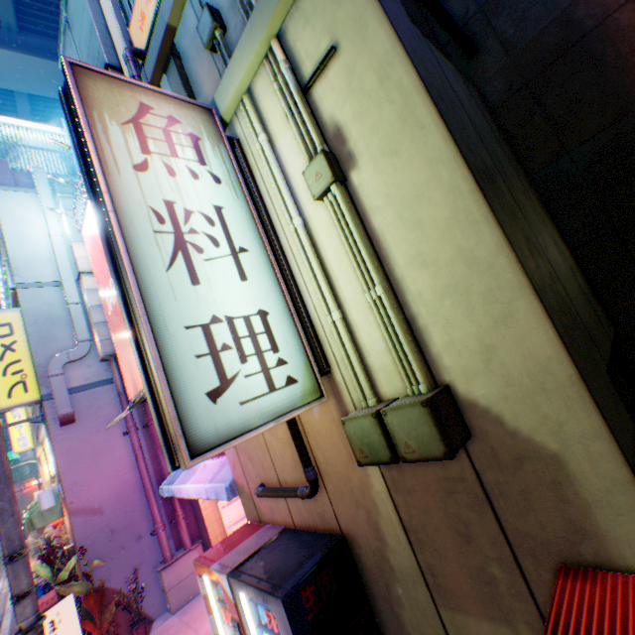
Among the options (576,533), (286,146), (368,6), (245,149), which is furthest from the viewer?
(245,149)

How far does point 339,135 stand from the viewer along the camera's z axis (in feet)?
9.14

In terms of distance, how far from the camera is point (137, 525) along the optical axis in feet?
25.7

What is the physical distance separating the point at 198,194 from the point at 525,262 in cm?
274

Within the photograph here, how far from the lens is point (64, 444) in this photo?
298 inches

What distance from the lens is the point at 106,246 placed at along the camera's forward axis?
2.53m

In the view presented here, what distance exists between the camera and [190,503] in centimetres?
870

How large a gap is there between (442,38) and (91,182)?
487 cm

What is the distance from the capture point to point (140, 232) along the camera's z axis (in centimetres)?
245

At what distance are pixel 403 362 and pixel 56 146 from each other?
1056 inches

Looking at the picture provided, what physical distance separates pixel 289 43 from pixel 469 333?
3145mm

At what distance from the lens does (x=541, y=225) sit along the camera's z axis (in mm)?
3229

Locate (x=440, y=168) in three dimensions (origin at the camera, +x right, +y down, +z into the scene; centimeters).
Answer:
(87, -106, 224)

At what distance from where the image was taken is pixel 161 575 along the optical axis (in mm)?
7539

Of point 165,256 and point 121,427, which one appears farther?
point 121,427

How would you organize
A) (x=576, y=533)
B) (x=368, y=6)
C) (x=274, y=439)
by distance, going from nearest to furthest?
(x=576, y=533) → (x=368, y=6) → (x=274, y=439)

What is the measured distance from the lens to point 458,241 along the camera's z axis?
2.23 metres

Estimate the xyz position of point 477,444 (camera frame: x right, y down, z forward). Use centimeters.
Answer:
(119, 94, 235)

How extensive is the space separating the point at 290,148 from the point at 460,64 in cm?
300

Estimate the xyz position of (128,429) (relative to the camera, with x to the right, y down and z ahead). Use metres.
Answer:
(-4.88, 2.88, 8.20)

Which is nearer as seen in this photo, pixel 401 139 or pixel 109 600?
pixel 401 139

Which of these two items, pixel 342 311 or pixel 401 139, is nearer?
pixel 401 139

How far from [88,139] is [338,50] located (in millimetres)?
2143
